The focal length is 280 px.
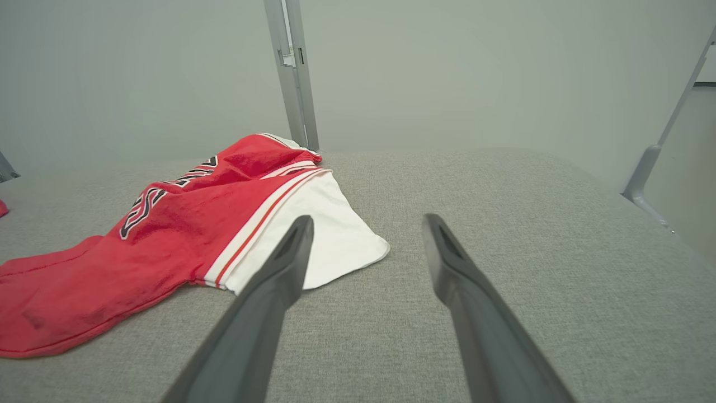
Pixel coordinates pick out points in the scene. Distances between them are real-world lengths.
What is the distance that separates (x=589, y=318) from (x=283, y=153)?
34.5 cm

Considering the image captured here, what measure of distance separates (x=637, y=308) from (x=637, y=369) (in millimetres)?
53

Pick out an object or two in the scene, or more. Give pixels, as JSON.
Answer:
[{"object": "white sleeve", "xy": [330, 235]}]

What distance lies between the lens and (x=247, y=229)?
0.231 metres

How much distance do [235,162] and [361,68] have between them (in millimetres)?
406

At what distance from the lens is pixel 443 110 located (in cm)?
65.3

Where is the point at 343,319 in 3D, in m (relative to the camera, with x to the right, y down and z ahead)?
(-0.010, 0.086, 0.198)

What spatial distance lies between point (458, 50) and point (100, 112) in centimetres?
87.4

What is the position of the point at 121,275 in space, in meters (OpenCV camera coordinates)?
(-0.181, 0.057, 0.206)

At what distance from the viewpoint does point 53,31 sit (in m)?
0.578

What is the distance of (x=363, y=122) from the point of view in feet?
2.207

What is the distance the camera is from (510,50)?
1.920 ft

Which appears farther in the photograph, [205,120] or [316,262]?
[205,120]

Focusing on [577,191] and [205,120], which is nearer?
[577,191]

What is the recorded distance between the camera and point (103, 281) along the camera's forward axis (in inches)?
7.87

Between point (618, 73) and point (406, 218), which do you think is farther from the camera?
point (618, 73)

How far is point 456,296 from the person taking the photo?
0.078 m

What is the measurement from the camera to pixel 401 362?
0.174 meters
